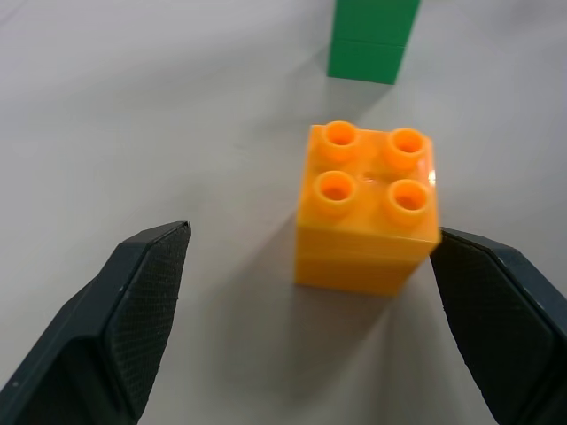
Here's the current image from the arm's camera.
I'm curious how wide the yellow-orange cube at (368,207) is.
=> 30 millimetres or so.
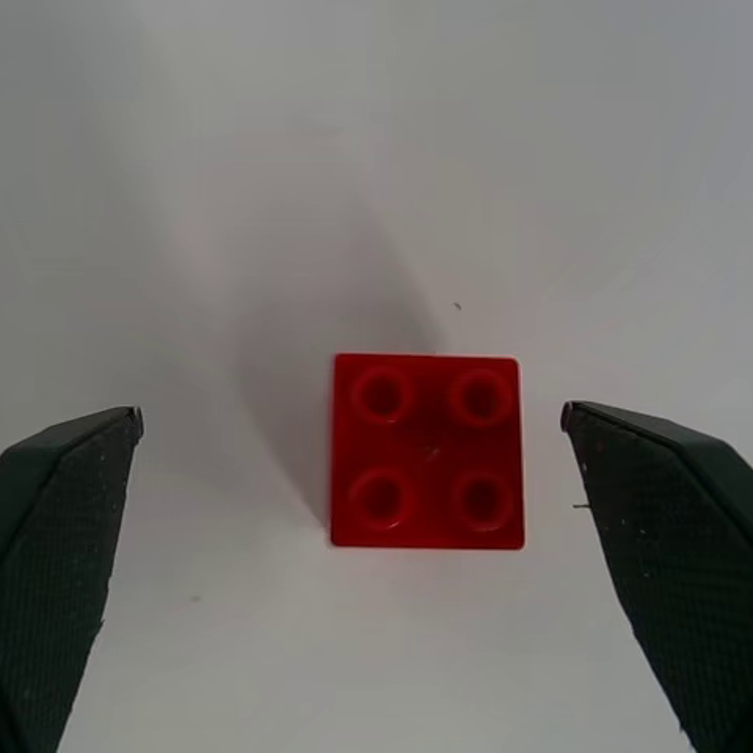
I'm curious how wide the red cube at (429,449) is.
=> 32 millimetres or so.
